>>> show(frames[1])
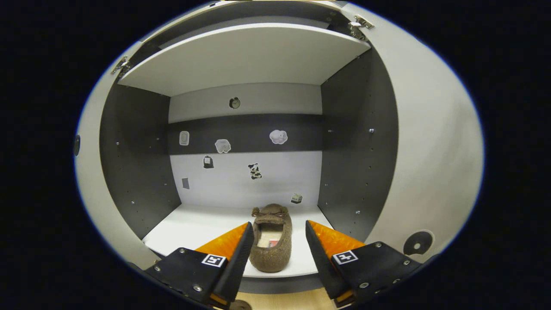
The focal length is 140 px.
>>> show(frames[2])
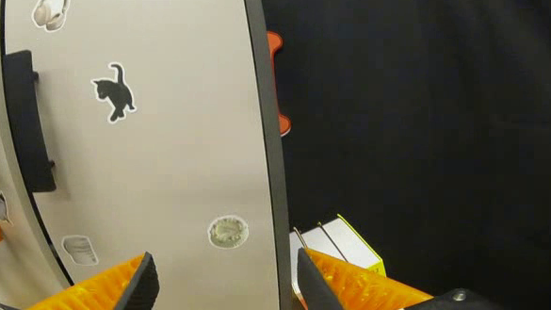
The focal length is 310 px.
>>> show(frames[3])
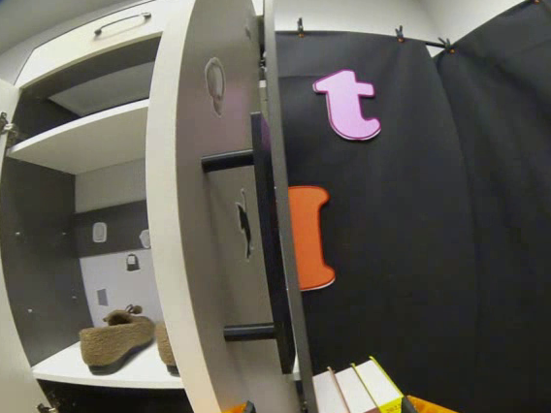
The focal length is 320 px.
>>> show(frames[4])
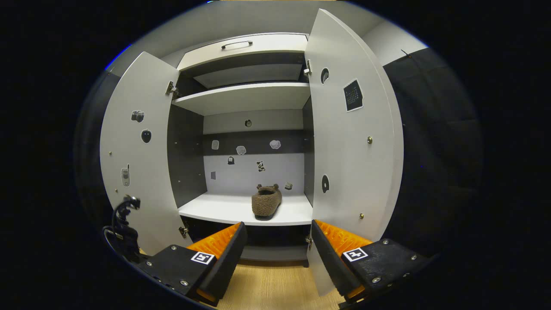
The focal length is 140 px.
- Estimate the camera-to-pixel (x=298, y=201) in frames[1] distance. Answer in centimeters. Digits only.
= 44
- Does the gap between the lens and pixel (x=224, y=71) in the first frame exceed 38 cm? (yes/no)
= no
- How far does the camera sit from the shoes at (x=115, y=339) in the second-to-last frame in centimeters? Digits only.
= 43
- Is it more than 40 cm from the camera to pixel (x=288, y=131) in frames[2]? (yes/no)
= yes
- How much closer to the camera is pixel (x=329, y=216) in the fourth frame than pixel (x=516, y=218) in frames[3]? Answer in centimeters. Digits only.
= 43
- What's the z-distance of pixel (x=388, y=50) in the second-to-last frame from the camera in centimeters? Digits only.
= 98
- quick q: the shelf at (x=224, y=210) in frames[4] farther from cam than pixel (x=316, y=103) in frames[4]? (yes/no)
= yes
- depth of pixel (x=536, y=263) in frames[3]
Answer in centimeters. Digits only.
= 58
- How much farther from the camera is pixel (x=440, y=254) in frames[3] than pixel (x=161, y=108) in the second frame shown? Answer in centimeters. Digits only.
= 52
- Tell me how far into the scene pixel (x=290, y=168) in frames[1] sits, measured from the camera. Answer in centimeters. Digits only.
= 42
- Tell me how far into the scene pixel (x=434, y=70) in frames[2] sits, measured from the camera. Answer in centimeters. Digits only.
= 78
